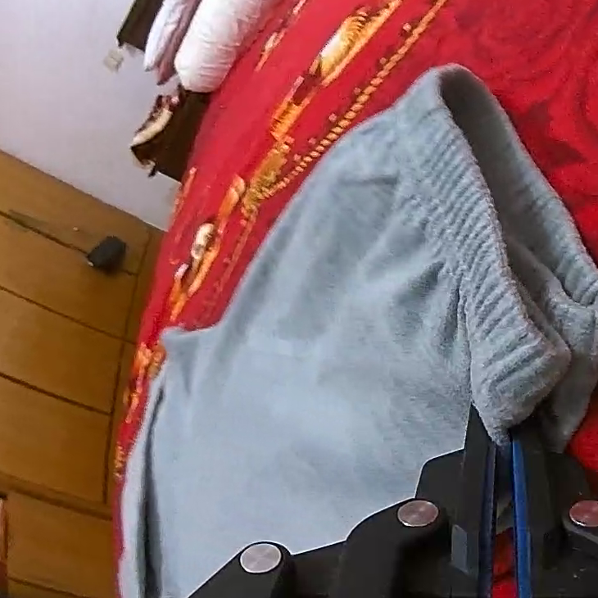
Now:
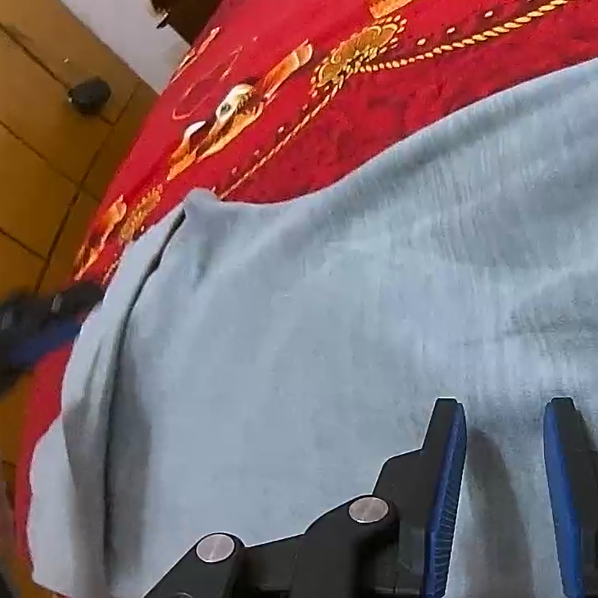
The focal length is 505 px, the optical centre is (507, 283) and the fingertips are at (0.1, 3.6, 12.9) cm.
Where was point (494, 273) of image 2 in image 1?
[313, 341]
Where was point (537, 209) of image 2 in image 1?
[317, 286]
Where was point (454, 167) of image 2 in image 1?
[280, 275]
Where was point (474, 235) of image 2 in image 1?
[296, 317]
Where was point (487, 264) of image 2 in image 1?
[308, 336]
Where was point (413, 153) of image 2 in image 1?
[258, 267]
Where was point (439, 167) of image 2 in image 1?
[273, 272]
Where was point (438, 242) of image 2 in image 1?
[284, 329]
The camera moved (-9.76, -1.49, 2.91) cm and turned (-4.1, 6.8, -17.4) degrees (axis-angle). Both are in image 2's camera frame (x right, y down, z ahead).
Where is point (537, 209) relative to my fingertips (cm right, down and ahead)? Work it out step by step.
In image 1: (317, 286)
Lens distortion: small
Without the rotation = (317, 286) rotated by (4.1, -6.8, 17.4) degrees = (259, 180)
Disparity in x = 259 - 537 = -278 px
Pixels from centre = 259 - 507 = -248 px
Depth = (focal length * move right - pixels from centre * move ahead) / disparity = (505 * (-9.76) - (-248) * 2.91) / (-278) = (-4928.8 - (-721.68)) / (-278) = -4207.12 / (-278) = 15.1 cm
Right of the camera = (x - centre x) * depth / focal length = (537 - 507) * 15.1 / 505 = 0.9 cm
Down from the camera = (y - centre y) * depth / focal length = (209 - 283) * 15.1 / 505 = -2.2 cm
Offset = (right, down, depth) - fingertips = (0.9, -2.2, 15.1) - (0.1, 3.6, 12.9) = (0.8, -5.8, 2.2) cm
Would the fingertips close on that exact spot? no
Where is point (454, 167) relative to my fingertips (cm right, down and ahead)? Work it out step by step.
In image 1: (280, 275)
Lens distortion: too large to triangulate
Estimated depth ~ 16.3 cm
Right of the camera = (x - centre x) * depth / focal length = (454 - 507) * 16.3 / 505 = -1.7 cm
Down from the camera = (y - centre y) * depth / focal length = (167 - 283) * 16.3 / 505 = -3.7 cm
Offset = (right, down, depth) - fingertips = (-1.7, -3.7, 16.3) - (0.1, 3.6, 12.9) = (-1.8, -7.3, 3.4) cm
Would the fingertips close on that exact spot? no
